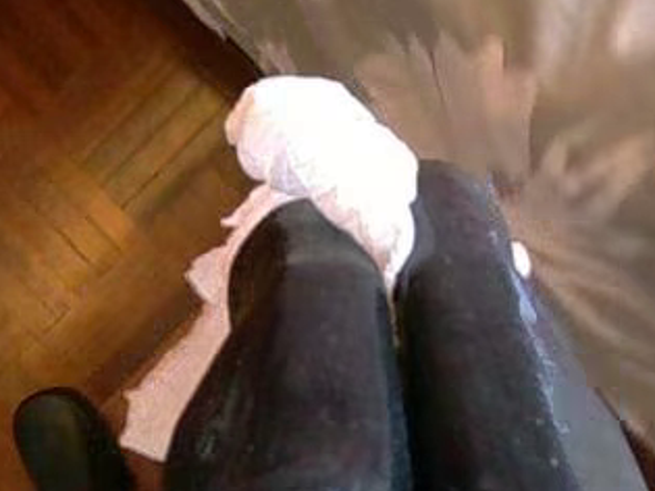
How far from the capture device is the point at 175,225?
688 mm

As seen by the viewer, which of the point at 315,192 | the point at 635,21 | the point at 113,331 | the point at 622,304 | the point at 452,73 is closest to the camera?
the point at 315,192

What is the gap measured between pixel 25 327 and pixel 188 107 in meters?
0.226

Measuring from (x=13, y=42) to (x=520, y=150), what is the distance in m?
0.552

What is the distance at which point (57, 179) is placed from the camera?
69.8 cm

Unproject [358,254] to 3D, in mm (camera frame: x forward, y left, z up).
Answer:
(69, -2, -1)

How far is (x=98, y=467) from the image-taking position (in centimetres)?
65.7

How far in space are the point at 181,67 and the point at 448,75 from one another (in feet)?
1.479

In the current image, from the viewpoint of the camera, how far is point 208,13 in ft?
1.579

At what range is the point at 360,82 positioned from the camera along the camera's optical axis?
0.332m

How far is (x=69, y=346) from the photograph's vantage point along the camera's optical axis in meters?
0.688

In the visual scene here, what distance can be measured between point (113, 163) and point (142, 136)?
0.033 metres

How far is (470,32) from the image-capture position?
0.880 ft

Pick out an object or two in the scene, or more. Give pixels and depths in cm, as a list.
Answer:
- crumpled tissue (317, 157): 7.9 cm

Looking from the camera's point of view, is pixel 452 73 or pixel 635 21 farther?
pixel 452 73

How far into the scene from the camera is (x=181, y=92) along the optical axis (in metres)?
0.693

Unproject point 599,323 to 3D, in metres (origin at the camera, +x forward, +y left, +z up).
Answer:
(0.373, -0.123, -0.035)

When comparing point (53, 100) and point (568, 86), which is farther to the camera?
point (53, 100)
